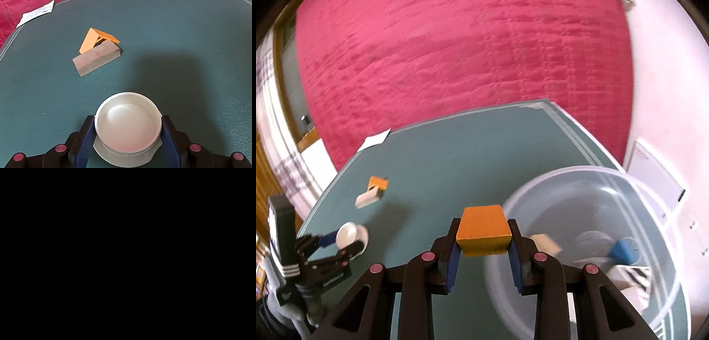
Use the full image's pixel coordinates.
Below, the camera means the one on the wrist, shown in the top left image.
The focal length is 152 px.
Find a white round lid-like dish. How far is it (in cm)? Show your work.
Pixel: (127, 124)
Edge pixels: (95, 128), (161, 131)
Size in the image = sqrt((161 - 95)^2 + (131 - 128)^2) = 66 px
Actual size ≈ 4.7 cm
Distance = focal length * actual size / size in the image = 152 * 4.7 / 66 = 10.8 cm
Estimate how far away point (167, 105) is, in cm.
14.2
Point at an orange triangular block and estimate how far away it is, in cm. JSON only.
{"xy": [97, 39], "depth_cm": 19.6}
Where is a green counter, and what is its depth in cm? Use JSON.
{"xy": [190, 53], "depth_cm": 18.8}
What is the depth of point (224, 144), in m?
0.105
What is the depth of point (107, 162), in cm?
11.3
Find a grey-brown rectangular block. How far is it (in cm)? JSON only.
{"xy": [97, 58], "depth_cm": 18.3}
